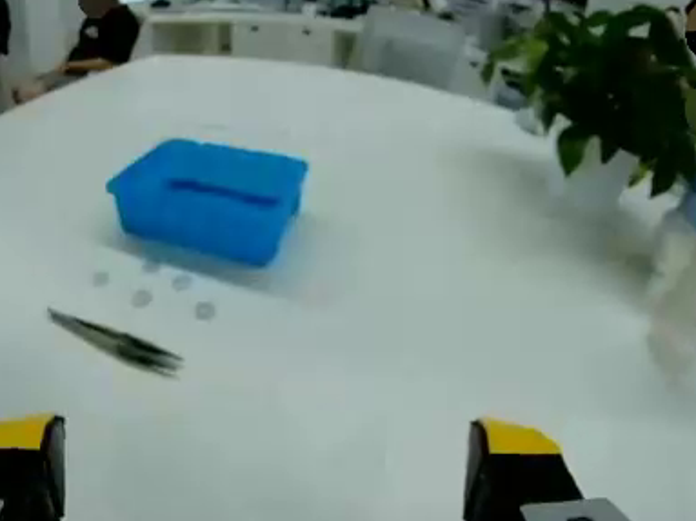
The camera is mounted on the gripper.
Where along the depth axis is the surface at [444, 35], counting from the camera?
A. 218 inches B. 87 inches C. 55 inches D. 137 inches
-> C
What distance is the surface at [349, 162] from the camera at?
A. 21 inches B. 13 inches
-> A
checking depth order, the surface at [340, 349] or the surface at [409, 222] nearer the camera?
A. the surface at [409, 222] B. the surface at [340, 349]
-> B
Which has the lower depth value, the surface at [338, 153] or the surface at [184, 171]?
A. the surface at [338, 153] B. the surface at [184, 171]
-> B
Quick one: depth of the surface at [19, 176]?
A. 47 inches B. 8 inches C. 27 inches D. 15 inches
-> D
